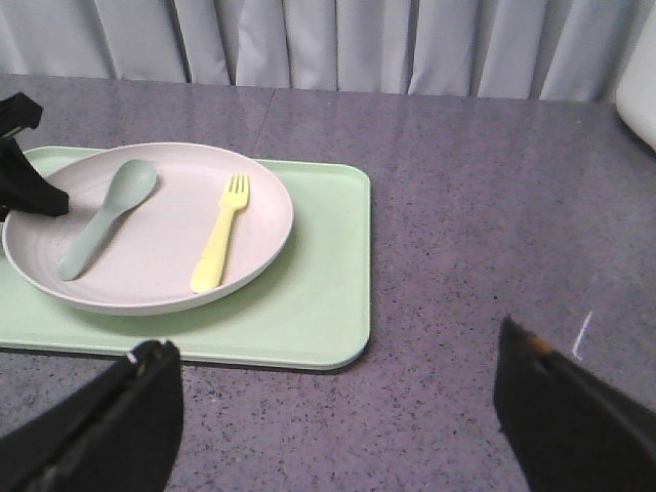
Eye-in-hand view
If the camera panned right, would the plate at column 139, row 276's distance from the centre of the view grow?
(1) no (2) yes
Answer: (2)
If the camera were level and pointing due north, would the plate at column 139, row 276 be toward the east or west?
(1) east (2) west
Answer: (2)
